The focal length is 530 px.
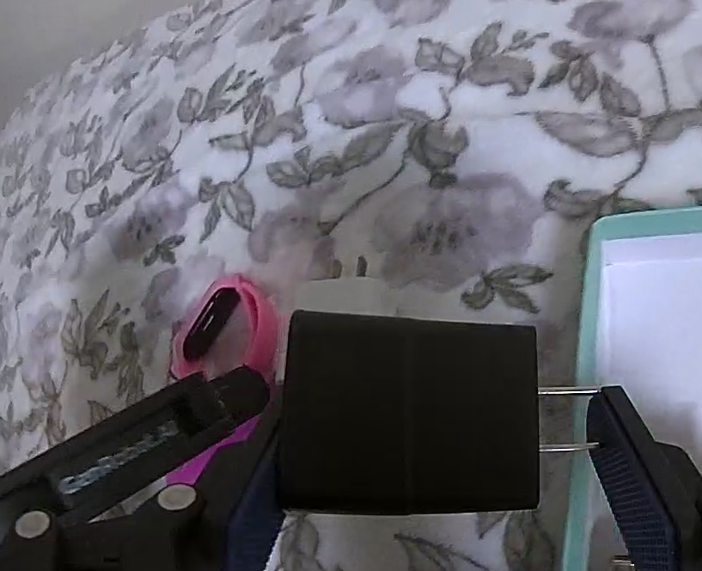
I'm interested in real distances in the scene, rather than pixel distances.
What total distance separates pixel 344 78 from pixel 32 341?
0.30 metres

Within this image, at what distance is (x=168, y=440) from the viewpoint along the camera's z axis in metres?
0.13

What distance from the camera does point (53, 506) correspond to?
0.10 m

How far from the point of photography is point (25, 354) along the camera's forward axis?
0.36 m

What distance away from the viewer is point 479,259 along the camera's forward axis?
8.28 inches

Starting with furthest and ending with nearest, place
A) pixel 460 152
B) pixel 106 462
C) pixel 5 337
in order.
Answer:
pixel 5 337 > pixel 460 152 > pixel 106 462

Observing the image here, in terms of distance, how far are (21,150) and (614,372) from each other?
0.71 metres

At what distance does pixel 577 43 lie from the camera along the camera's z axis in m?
0.23

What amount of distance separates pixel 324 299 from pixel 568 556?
0.13 m

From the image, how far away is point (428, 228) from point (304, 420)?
0.476 feet

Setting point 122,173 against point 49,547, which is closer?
point 49,547

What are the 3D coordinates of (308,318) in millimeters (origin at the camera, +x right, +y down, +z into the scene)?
(-9, 7, 107)

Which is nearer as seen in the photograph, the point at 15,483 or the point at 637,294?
the point at 15,483

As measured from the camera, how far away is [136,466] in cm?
12.5

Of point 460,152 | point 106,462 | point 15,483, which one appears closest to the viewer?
point 15,483

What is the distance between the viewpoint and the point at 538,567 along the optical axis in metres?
0.15

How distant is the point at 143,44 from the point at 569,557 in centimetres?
59.7

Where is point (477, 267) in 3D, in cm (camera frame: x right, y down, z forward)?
(5.1, -0.7, 20.9)

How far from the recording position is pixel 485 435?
0.10 meters

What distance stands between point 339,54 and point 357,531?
0.27m

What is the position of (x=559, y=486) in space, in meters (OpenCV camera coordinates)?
(0.068, 0.069, 0.160)

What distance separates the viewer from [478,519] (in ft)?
0.55

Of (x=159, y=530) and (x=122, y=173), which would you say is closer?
(x=159, y=530)
